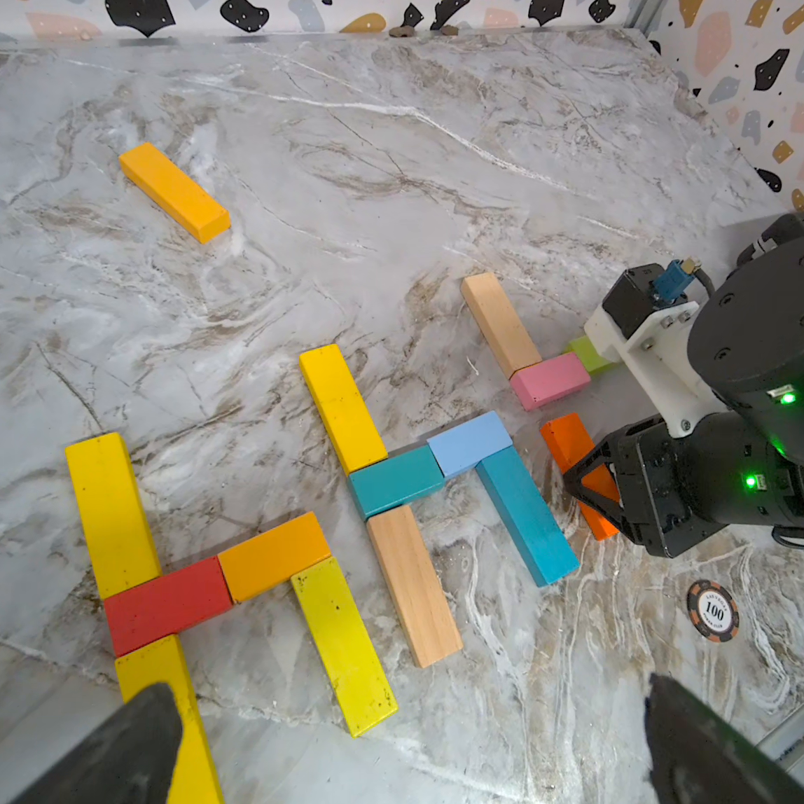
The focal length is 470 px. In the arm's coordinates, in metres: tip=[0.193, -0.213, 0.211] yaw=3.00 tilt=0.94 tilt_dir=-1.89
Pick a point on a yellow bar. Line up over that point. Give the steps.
Yellow bar: at (336, 625)
Going straight down, the gripper lands at: (329, 691)
Gap right in the picture ≈ 0.001 m
Gap up in the picture ≈ 0.031 m
Picture right, in the arm's axes = (cos(yaw), sin(yaw)) = (cos(3.00), sin(3.00)) = (-0.990, 0.141)
Picture up, in the arm's axes = (-sin(yaw), cos(yaw)) = (-0.141, -0.990)
Move = gap right · picture right + gap up · picture up = 0.001 · (-0.990, 0.141) + 0.031 · (-0.141, -0.990) = (-0.005, -0.031) m
Goal = tip + move = (0.193, -0.213) + (-0.005, -0.031) = (0.188, -0.244) m
Length of the move = √((-0.005)² + (-0.031)²) = 0.031 m
Lined up before the move (within 0.02 m)? 0.031 ≥ 0.02, so no
